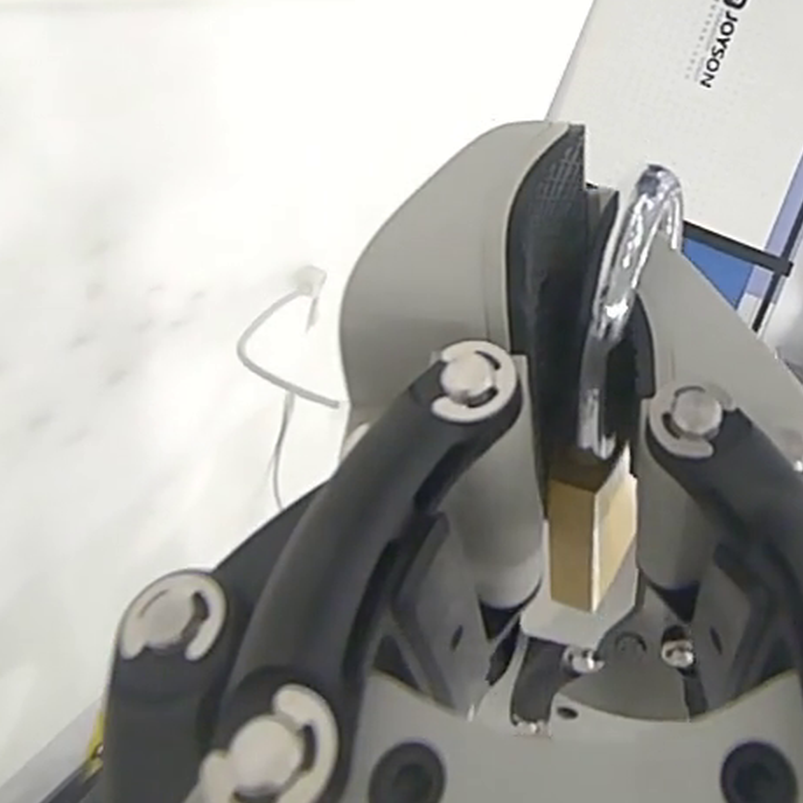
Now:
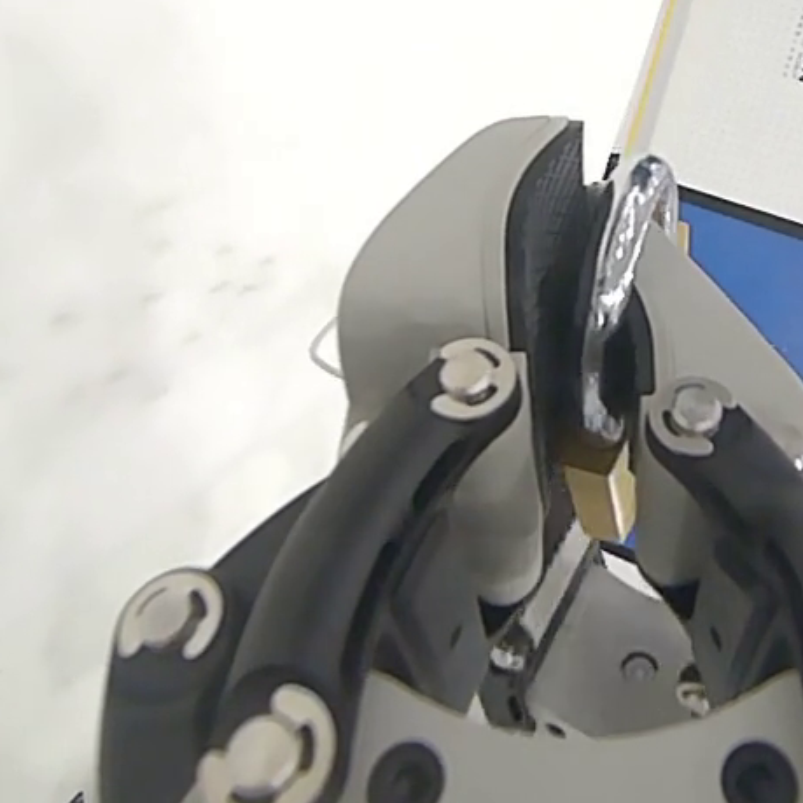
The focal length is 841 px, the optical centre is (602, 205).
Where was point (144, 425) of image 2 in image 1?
[80, 450]
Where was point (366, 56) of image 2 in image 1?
[324, 79]
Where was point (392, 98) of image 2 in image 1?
[343, 118]
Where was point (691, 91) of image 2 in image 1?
[595, 85]
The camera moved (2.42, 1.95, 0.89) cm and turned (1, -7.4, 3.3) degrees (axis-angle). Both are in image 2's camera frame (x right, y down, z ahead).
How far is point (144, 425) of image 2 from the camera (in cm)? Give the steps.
In image 1: (80, 450)
Lens distortion: too large to triangulate
Estimated depth ≈ 27.5 cm
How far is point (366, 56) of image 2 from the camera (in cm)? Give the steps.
In image 1: (324, 79)
Lens distortion: small
Corrected for the turn = (324, 79) rotated by (-1, 7.4, -3.3) degrees = (435, 111)
Parallax in x = 435 − 366 = 69 px
Pixels from centre = 435 − 602 = -167 px
Depth = (focal length × move right − pixels from centre × move ahead) / parallax = (841 × 2.42 − (-167) × 0.89) / 69 = (2035.22 − (-148.63)) / 69 = 2183.85 / 69 = 31.6 cm
